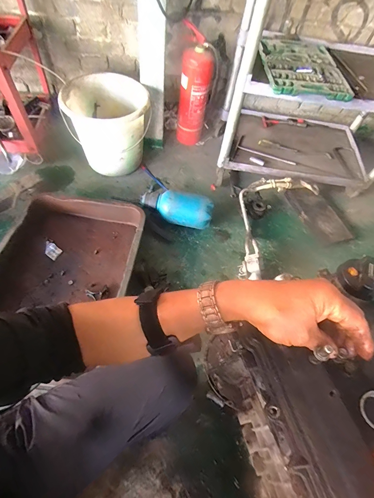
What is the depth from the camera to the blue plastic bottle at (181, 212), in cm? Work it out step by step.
Edges: (140, 202), (212, 214)
True size across the line of sight ≈ 28.5 cm
Apparent size = √((212 − 140)² + (214 − 202)²) = 73 px
Focal length ≈ 270 px
Depth = focal length × true size ÷ apparent size = 270 × 28.5 ÷ 73 = 105.4 cm
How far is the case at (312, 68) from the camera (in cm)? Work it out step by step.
Edges: (261, 39), (353, 97)
True size across the line of sight ≈ 39.3 cm
Apparent size = √((353 − 261)² + (97 − 39)²) = 109 px
Depth = focal length × true size ÷ apparent size = 270 × 39.3 ÷ 109 = 97.3 cm
